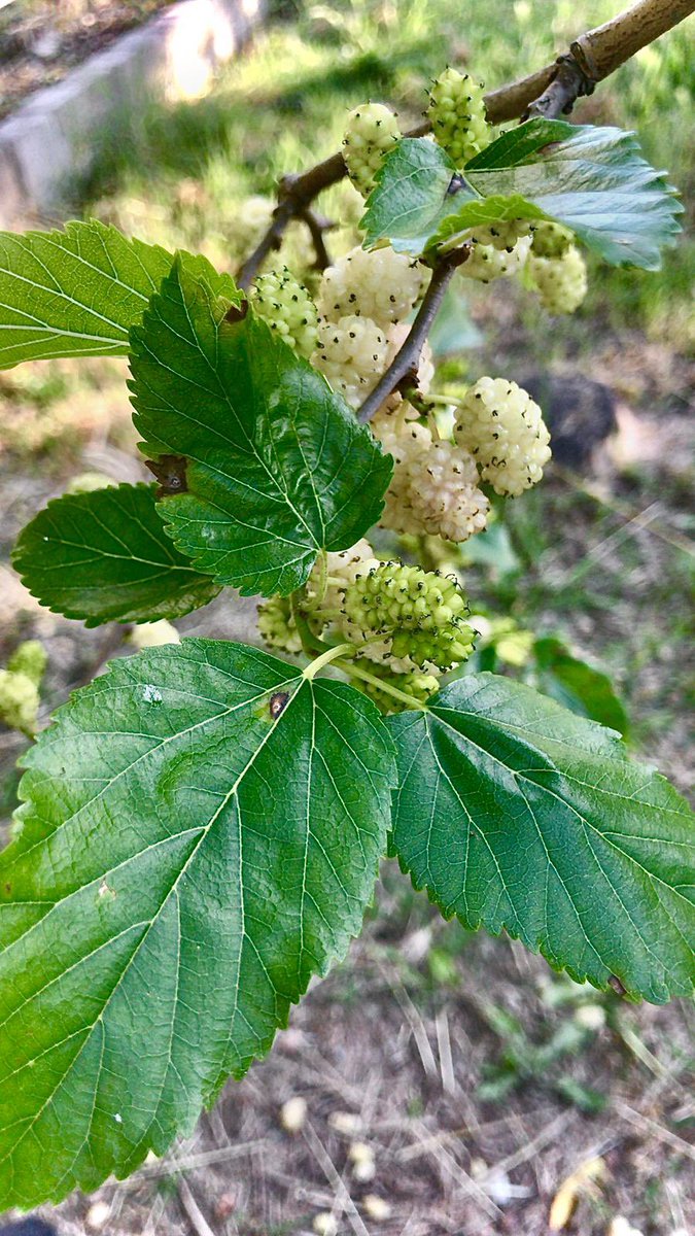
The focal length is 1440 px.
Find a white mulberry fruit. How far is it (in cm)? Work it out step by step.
Location: (504, 434)
Endpoints: (480, 378), (526, 488)
Size in pixels = √((526 - 480)² + (488 - 378)²) = 119 px
Actual size ≈ 2.1 cm
Depth = focal length × actual size / size in pixels = 1440 × 2.1 / 119 = 25.4 cm
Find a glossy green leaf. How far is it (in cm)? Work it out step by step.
Location: (247, 440)
Endpoints: (164, 282), (314, 558)
Size in pixels = √((314 - 164)² + (558 - 282)²) = 314 px
Actual size ≈ 5.0 cm
Depth = focal length × actual size / size in pixels = 1440 × 5.0 / 314 = 22.9 cm
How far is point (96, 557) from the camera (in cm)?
27.7
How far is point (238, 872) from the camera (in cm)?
21.8
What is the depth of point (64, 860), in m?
0.208
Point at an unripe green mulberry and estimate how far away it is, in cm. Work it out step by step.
Location: (410, 613)
Endpoints: (349, 586), (473, 641)
Size in pixels = √((473 - 349)² + (641 - 586)²) = 136 px
Actual size ≈ 2.2 cm
Depth = focal length × actual size / size in pixels = 1440 × 2.2 / 136 = 23.3 cm
